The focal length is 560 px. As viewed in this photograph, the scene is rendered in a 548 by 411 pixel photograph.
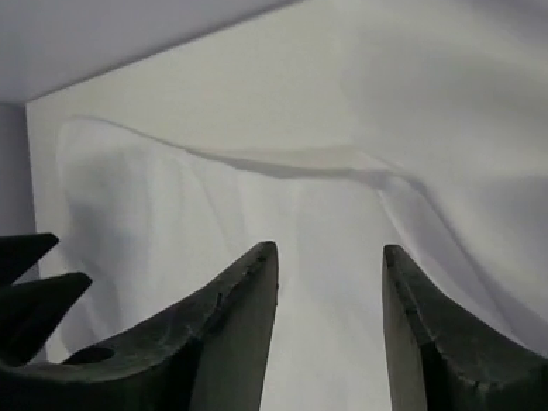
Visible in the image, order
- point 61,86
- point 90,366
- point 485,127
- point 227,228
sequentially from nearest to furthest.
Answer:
point 90,366 < point 485,127 < point 227,228 < point 61,86

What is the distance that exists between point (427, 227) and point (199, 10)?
0.17 meters

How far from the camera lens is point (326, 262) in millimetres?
250

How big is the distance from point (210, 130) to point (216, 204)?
43 millimetres

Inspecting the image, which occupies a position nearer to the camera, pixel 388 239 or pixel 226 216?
pixel 388 239

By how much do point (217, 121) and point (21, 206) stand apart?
0.49 m

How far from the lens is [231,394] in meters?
0.10

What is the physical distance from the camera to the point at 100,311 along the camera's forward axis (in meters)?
0.50

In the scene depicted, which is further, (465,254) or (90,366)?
(465,254)

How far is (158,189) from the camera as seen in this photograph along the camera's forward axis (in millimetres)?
383

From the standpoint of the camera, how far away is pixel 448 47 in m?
0.18

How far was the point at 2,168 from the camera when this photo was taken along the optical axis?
2.324 feet

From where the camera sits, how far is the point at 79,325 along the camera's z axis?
0.56 metres

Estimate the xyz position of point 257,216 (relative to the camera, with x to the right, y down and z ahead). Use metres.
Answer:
(-0.008, 0.005, 0.292)

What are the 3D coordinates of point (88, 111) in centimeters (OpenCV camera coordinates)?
(-15.2, -7.8, 47.9)

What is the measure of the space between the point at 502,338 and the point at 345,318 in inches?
6.48

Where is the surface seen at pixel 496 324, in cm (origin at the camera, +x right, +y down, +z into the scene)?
(7.6, 4.1, 18.1)

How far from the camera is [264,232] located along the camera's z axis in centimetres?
28.7

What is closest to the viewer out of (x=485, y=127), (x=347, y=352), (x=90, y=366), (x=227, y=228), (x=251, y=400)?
(x=90, y=366)

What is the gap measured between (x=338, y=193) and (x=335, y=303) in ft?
0.16

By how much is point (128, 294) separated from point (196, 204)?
14.1cm

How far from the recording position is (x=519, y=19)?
0.16 m

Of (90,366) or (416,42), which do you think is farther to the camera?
(416,42)
